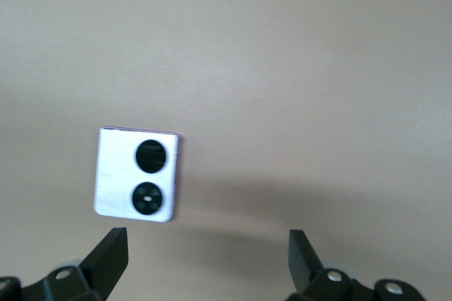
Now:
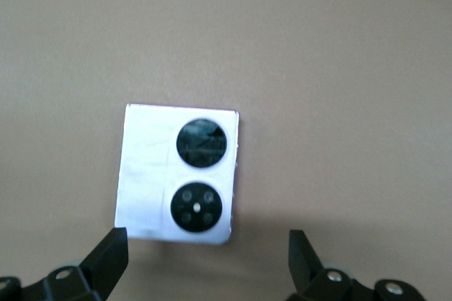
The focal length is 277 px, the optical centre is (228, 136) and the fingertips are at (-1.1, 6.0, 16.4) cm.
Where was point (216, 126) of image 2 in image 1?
[160, 146]
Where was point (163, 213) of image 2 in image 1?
[126, 201]
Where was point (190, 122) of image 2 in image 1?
[144, 142]
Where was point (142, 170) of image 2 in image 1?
[111, 173]
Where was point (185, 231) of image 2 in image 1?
[140, 213]
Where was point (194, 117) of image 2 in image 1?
[147, 139]
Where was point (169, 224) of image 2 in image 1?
[130, 208]
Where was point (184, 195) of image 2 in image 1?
[140, 190]
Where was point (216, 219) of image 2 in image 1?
[160, 206]
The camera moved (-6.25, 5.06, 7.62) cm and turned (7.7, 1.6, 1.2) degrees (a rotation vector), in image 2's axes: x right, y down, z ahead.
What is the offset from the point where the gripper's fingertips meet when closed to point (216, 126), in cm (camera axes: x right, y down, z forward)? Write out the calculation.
Match in image 1: (160, 146)
Lens distortion: small
Without the rotation = (160, 146) rotated by (-7.7, -1.6, -1.2) degrees = (151, 185)
Disparity in x = 151 - 216 = -65 px
Pixels from centre = 151 - 228 = -77 px
Depth = (focal length * move right - pixels from centre * move ahead) / disparity = (277 * (-6.25) - (-77) * 7.62) / (-65) = (-1731.25 - (-586.74)) / (-65) = -1144.51 / (-65) = 17.6 cm
Right of the camera = (x - centre x) * depth / focal length = (216 - 228) * 17.6 / 277 = -0.8 cm
Down from the camera = (y - centre y) * depth / focal length = (126 - 136) * 17.6 / 277 = -0.6 cm
From the fingertips = (right, down, depth) - fingertips = (-0.8, -0.6, 17.6) - (-1.1, 6.0, 16.4) = (0.3, -6.6, 1.2) cm
If I closed now, would that point be between the fingertips? no
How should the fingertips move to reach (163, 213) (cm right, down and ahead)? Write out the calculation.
Match in image 1: (126, 201)
Lens distortion: small
Without the rotation = (126, 201) rotated by (-7.7, -1.6, -1.2) degrees = (114, 245)
Disparity in x = 114 - 163 = -49 px
Pixels from centre = 114 - 228 = -114 px
Depth = (focal length * move right - pixels from centre * move ahead) / disparity = (277 * (-6.25) - (-114) * 7.62) / (-49) = (-1731.25 - (-868.68)) / (-49) = -862.57 / (-49) = 17.6 cm
Right of the camera = (x - centre x) * depth / focal length = (163 - 228) * 17.6 / 277 = -4.1 cm
Down from the camera = (y - centre y) * depth / focal length = (213 - 136) * 17.6 / 277 = 4.9 cm
From the fingertips = (right, down, depth) - fingertips = (-4.1, 4.9, 17.6) - (-1.1, 6.0, 16.4) = (-3.0, -1.1, 1.2) cm
If I closed now, would that point be between the fingertips? maybe
